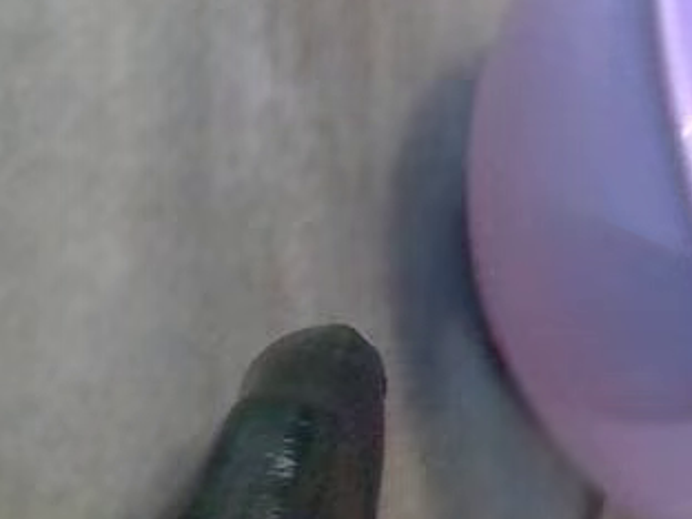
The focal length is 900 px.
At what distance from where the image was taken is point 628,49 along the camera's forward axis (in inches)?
4.50

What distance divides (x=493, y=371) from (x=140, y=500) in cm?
7.4

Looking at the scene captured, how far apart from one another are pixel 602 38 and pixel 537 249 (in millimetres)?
30

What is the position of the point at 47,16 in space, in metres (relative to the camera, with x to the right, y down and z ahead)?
(-0.035, -0.029, 0.114)

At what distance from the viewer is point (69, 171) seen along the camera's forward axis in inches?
4.37

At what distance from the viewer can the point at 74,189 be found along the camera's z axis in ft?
0.364

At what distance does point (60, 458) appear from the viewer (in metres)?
0.101

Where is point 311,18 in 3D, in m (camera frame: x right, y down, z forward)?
(-0.005, -0.038, 0.147)

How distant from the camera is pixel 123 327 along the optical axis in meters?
0.110

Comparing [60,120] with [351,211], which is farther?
[351,211]

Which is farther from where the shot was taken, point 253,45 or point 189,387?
point 253,45

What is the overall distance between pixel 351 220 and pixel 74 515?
6.2cm

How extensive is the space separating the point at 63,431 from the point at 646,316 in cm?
7.1

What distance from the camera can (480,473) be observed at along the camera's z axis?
150mm

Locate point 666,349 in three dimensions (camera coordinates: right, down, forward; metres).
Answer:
(0.041, 0.011, 0.110)

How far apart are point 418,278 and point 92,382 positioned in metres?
0.062

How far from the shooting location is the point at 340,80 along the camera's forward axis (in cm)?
14.9

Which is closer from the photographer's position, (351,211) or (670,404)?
(670,404)

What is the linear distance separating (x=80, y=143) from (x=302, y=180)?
0.035m

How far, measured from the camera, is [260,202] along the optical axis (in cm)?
13.0

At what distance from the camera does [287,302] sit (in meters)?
0.129
